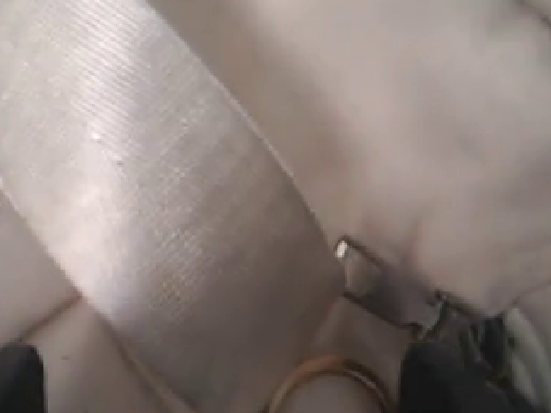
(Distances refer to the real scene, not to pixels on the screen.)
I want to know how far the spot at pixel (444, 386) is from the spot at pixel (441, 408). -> Approx. 0.3 cm
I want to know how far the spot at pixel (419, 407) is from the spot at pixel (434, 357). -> Approx. 0.9 cm
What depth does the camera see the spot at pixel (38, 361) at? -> Approx. 11.0 cm
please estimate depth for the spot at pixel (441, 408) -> Approx. 10.4 cm
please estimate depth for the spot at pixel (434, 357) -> Approx. 11.2 cm
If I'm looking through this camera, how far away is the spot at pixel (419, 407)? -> Approx. 10.5 cm
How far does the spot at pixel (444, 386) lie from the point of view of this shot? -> Approx. 10.5 cm
